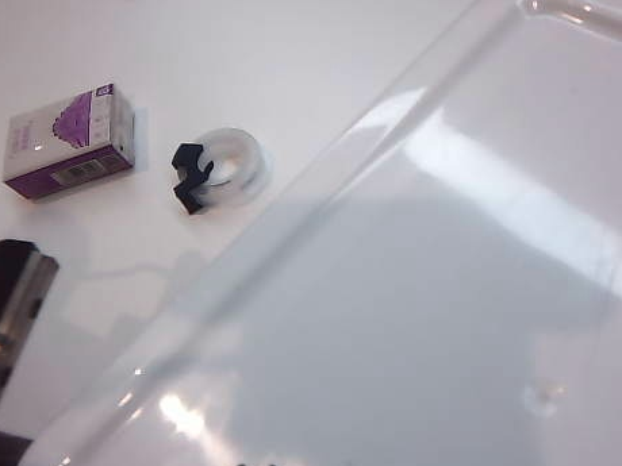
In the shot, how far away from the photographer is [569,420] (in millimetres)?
244

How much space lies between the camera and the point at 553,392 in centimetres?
25.0

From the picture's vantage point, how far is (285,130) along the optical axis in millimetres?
365

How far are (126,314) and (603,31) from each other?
30.1 cm

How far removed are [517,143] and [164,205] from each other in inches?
7.89

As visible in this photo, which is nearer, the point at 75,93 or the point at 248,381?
the point at 248,381

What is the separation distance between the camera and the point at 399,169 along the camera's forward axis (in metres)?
0.326

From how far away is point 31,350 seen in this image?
0.341 metres

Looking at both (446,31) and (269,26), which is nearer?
(446,31)

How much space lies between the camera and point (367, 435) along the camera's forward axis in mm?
258

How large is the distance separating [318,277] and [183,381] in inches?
3.21

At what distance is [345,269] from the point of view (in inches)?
11.91

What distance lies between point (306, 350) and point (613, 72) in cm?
21.5

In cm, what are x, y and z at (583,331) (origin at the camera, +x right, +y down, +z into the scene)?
(11.5, 4.2, 25.9)

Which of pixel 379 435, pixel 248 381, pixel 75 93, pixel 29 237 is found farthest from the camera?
pixel 75 93

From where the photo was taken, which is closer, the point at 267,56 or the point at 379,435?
the point at 379,435

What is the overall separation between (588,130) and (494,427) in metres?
0.158

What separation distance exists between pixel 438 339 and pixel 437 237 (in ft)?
0.176

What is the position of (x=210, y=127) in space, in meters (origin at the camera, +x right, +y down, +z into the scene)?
(-0.063, -0.066, 0.388)

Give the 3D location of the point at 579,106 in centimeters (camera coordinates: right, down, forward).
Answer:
(13.8, -6.5, 31.8)

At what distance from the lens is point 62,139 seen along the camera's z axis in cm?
38.2

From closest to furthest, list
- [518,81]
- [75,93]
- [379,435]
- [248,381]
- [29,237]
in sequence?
1. [379,435]
2. [248,381]
3. [518,81]
4. [29,237]
5. [75,93]

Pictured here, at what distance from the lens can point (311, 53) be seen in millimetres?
392
